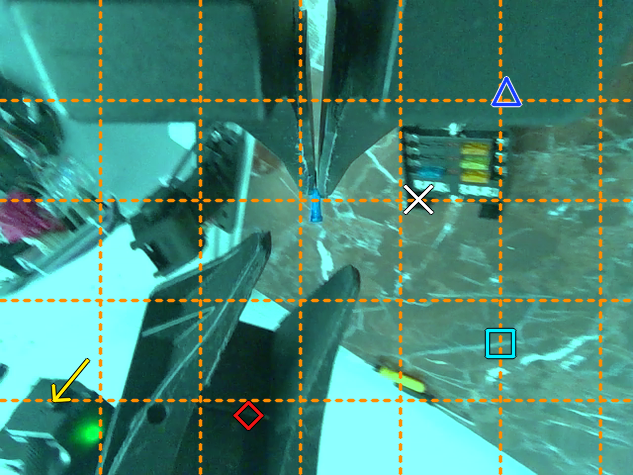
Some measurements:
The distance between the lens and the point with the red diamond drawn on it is 0.19 metres.
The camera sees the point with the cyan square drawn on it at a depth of 0.48 metres.
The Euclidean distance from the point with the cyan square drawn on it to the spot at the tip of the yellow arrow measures 0.46 metres.
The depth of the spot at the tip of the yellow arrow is 0.24 metres.
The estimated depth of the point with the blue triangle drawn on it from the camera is 0.03 metres.
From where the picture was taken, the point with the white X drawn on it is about 0.36 metres away.
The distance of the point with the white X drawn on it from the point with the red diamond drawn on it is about 0.25 metres.
